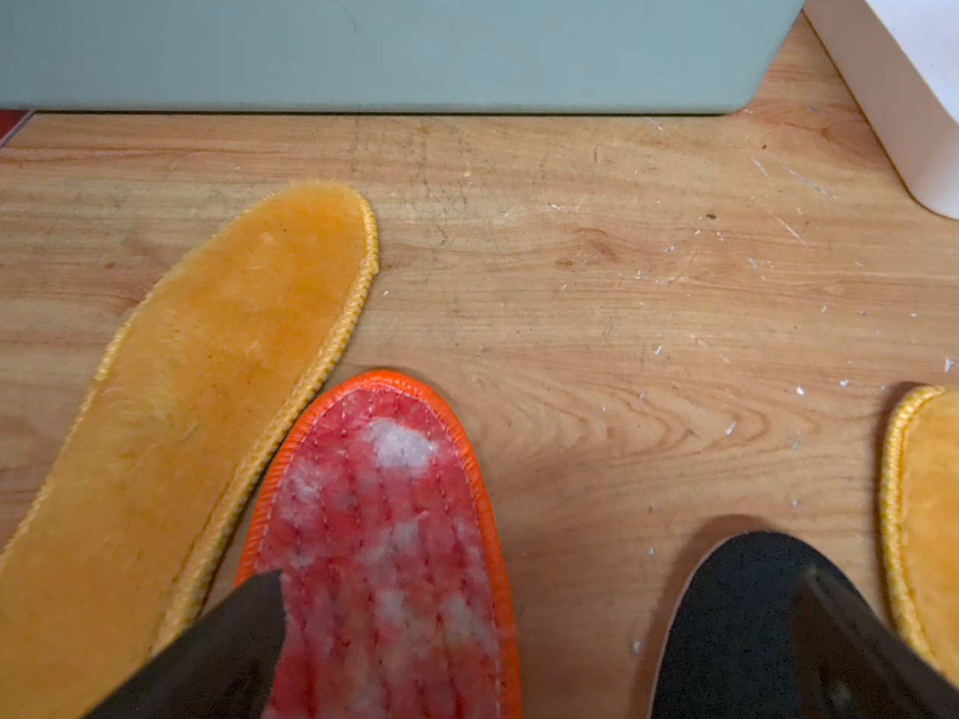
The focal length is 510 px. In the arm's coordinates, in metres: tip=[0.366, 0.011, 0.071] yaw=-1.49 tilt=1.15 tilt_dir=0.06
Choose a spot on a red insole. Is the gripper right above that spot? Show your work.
Red insole: pixel (393, 695)
Spot straight below the gripper: (521, 639)
Gap right in the image ≈ -0.031 m
Gap up in the image ≈ -0.012 m
Image right, in the arm's axes = (cos(yaw), sin(yaw)) = (cos(-1.49), sin(-1.49)) = (0.081, -0.997)
Image up, in the arm's axes = (-sin(yaw), cos(yaw)) = (0.997, 0.081)
Move = gap right × image right + gap up × image up = -0.031 × (0.081, -0.997) + (-0.012) × (0.997, 0.081) = (-0.014, 0.030) m
New position = tip + move = (0.366, 0.011) + (-0.014, 0.030) = (0.352, 0.041) m
Length of the move = √((-0.014)² + 0.030²) = 0.033 m
Lined up (within 0.02 m)? 0.033 ≥ 0.02, so no
